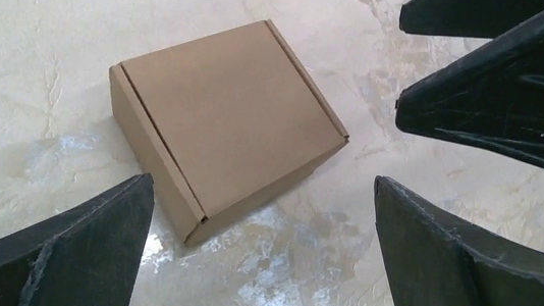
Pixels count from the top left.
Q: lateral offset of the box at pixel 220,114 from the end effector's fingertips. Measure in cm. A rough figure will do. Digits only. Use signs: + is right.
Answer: -3
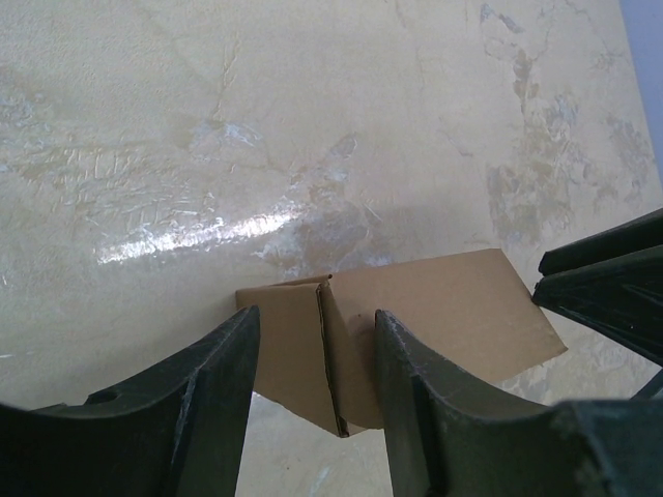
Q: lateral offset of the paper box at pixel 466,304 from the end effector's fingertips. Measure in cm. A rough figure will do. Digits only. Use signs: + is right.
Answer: 7
